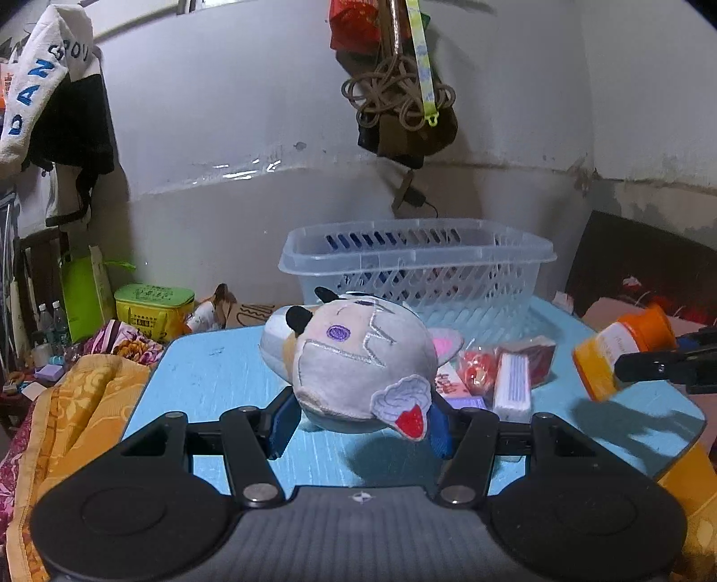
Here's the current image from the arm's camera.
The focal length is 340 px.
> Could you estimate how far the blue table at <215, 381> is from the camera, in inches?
~13.0 in
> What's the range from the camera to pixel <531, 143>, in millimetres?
~998 mm
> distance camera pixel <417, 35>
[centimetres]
~58.9 cm
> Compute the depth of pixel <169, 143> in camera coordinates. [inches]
~33.7 in
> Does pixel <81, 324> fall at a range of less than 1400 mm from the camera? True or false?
true
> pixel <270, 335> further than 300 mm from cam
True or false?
false
